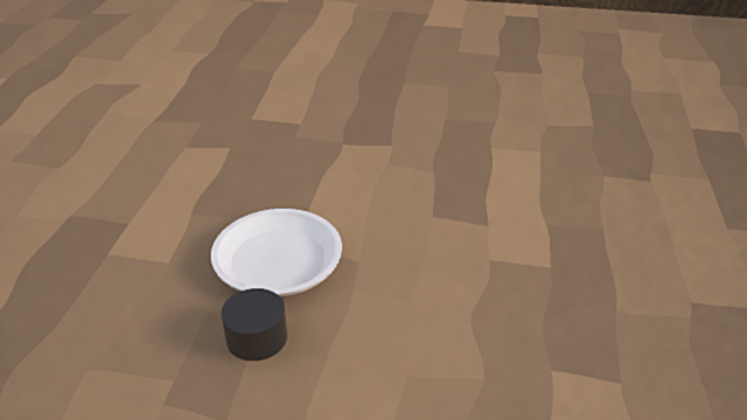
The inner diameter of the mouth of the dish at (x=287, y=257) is 5.7 cm.
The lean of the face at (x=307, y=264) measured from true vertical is 90°.
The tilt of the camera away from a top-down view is 52°.
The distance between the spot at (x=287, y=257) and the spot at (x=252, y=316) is 5.6 cm.
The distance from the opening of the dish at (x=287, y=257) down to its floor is 0.7 cm.
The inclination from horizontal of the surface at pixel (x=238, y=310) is 0°.
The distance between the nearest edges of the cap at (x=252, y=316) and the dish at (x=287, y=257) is 0.4 cm.
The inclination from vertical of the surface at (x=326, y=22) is 90°.
